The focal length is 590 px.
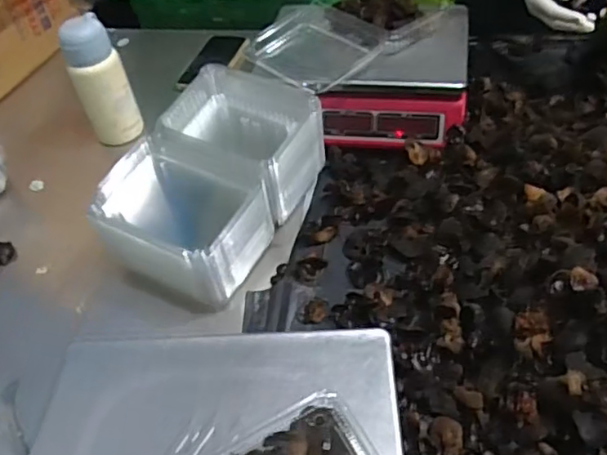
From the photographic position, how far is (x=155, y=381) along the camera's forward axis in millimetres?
510

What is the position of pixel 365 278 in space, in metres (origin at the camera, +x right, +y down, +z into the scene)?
(0.072, 0.060, 0.692)

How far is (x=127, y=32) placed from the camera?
1.178 metres

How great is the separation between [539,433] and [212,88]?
1.826 ft

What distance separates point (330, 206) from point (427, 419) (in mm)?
321

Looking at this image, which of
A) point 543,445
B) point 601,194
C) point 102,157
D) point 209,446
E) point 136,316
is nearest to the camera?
point 209,446

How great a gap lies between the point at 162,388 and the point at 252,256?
231mm

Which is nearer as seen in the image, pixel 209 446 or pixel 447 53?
pixel 209 446

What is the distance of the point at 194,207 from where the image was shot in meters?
0.752

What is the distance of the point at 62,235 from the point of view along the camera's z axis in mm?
807

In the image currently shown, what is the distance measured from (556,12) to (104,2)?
0.882m

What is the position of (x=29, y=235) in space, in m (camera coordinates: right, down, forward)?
(-0.376, 0.011, 0.820)

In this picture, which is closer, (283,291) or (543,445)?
(543,445)

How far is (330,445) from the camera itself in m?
0.410

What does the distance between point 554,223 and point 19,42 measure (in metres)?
0.930

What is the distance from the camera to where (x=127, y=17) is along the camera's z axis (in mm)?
1236

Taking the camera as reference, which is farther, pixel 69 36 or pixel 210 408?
pixel 69 36

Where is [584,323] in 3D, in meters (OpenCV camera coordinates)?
(0.256, 0.088, 0.539)

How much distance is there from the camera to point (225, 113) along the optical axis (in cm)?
77.9

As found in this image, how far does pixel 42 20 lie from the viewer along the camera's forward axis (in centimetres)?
108.3

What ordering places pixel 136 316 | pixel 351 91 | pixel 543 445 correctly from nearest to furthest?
pixel 543 445 → pixel 136 316 → pixel 351 91

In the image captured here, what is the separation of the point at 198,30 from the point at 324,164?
0.507 meters

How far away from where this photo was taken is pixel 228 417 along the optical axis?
48.5 centimetres
